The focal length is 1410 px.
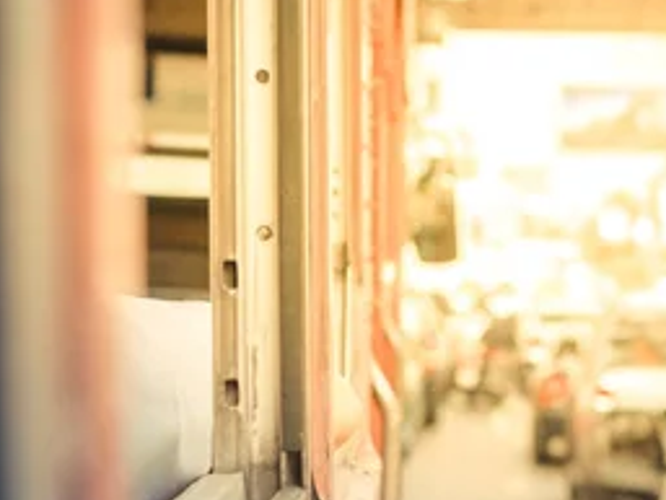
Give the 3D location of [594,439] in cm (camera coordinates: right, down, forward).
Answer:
(189, 137, 1008)

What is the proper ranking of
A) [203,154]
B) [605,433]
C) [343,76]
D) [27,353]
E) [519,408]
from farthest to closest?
[519,408] → [605,433] → [203,154] → [343,76] → [27,353]

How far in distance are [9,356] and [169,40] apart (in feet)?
11.2

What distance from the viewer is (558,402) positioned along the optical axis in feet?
48.7

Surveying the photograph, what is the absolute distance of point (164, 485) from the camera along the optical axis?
213 cm

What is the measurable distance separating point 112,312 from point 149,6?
3300 mm

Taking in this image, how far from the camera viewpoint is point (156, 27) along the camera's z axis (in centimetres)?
394

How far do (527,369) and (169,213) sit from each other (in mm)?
23413

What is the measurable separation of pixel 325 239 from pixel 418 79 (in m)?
4.76

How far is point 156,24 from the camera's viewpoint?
3.94 metres

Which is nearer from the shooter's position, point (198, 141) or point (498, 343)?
point (198, 141)

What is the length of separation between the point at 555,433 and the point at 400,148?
1072 centimetres

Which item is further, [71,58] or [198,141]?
[198,141]

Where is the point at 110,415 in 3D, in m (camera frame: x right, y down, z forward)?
(-0.11, 0.08, 0.68)

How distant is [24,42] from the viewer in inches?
24.9

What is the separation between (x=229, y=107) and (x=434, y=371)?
1852 cm

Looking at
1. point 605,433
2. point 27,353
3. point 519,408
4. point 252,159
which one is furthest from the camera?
point 519,408

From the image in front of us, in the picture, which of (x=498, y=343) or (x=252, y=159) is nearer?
(x=252, y=159)

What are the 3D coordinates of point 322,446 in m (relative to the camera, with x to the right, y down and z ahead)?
(-0.02, 0.31, 2.20)

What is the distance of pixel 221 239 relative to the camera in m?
2.03

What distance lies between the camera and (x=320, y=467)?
2185 mm

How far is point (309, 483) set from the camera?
7.11 feet

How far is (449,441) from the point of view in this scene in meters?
18.9
